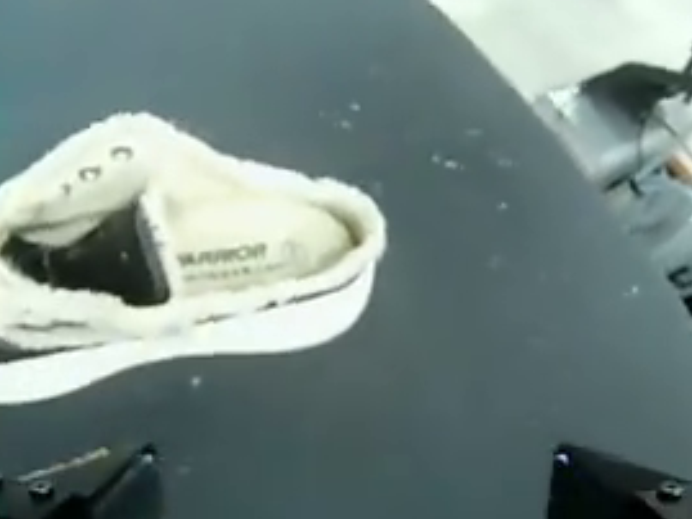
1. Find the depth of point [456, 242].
13 inches
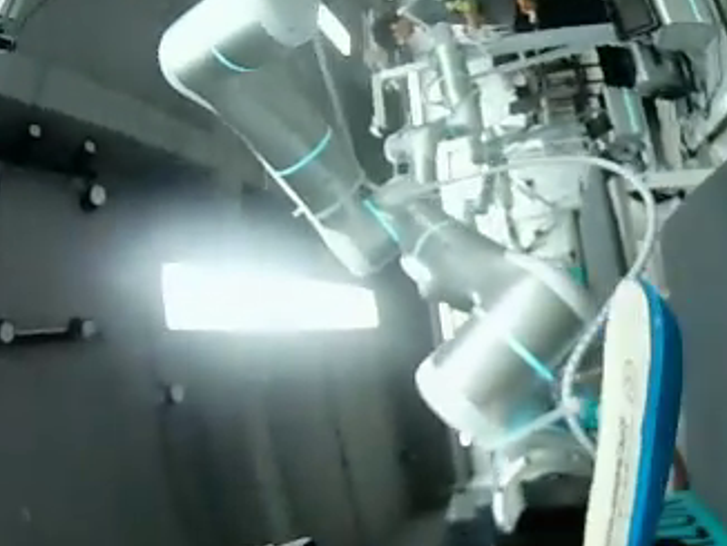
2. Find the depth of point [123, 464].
97 inches
